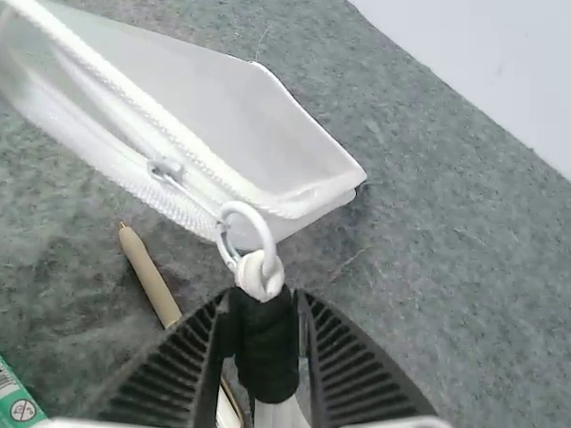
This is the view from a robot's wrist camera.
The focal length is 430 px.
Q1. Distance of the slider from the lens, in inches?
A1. 5.1 in

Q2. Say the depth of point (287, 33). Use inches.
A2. 17.4 in

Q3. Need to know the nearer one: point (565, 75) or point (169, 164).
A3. point (169, 164)

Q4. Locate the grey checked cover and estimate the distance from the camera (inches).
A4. not visible

